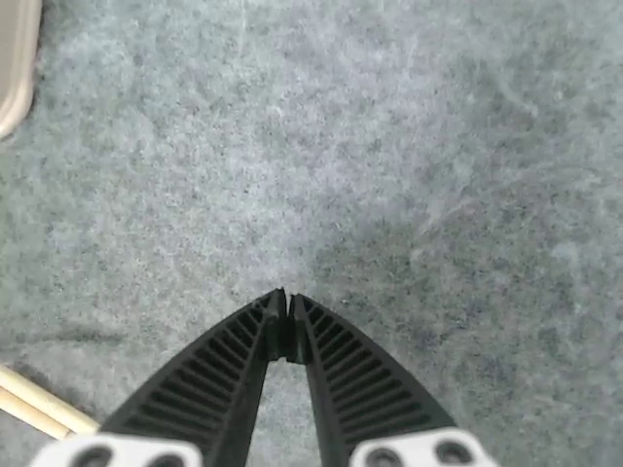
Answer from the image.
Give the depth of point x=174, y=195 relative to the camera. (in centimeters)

From where the picture was taken, point x=174, y=195 is about 15.8 cm away.

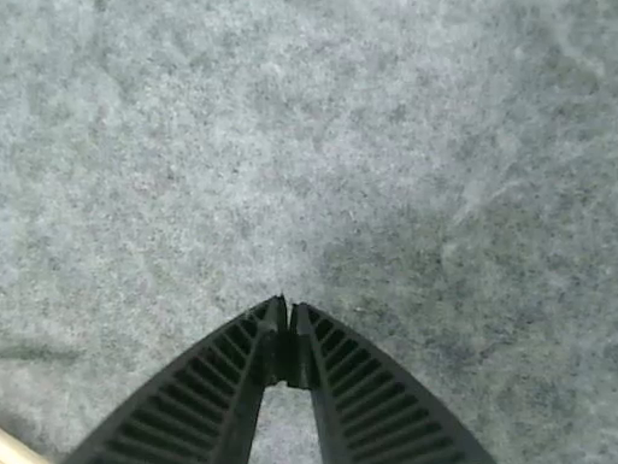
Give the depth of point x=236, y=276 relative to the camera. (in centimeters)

From where the picture was taken, point x=236, y=276 is about 14.9 cm away.

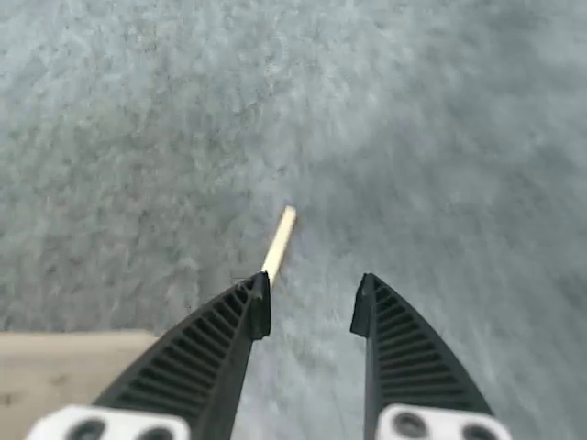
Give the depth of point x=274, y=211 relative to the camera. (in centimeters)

From where the picture was taken, point x=274, y=211 is about 17.8 cm away.

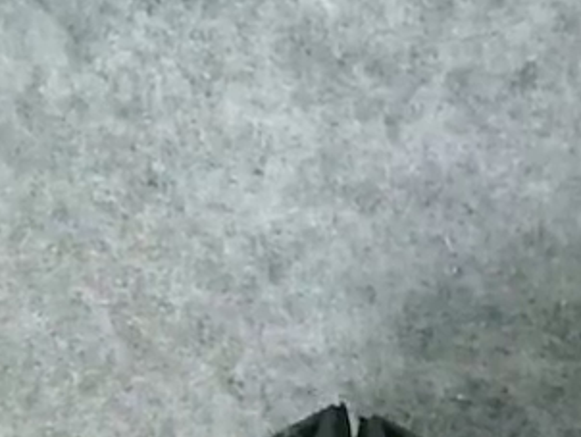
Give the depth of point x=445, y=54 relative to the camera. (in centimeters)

From where the picture was taken, point x=445, y=54 is about 14.7 cm away.

